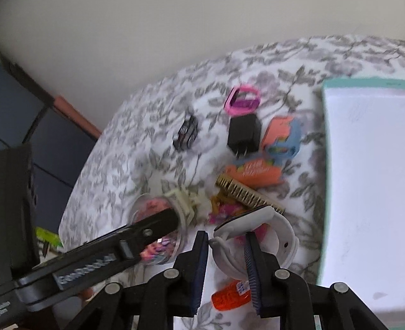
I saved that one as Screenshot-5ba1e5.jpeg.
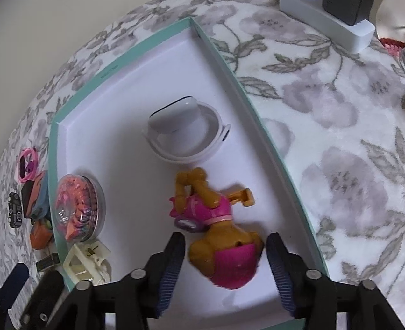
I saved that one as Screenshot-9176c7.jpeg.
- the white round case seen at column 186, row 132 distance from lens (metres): 0.167
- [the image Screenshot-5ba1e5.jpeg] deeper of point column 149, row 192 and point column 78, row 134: point column 78, row 134
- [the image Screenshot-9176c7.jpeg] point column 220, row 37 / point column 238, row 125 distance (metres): 0.124
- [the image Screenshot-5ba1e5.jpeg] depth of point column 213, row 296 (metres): 0.170
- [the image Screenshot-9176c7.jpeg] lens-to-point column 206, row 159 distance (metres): 0.153
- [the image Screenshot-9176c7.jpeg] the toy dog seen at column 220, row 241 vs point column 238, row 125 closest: toy dog seen at column 220, row 241
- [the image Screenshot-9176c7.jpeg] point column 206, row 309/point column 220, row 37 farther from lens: point column 220, row 37
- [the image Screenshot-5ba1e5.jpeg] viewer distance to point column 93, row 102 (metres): 1.154
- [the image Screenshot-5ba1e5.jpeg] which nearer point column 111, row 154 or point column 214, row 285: point column 214, row 285
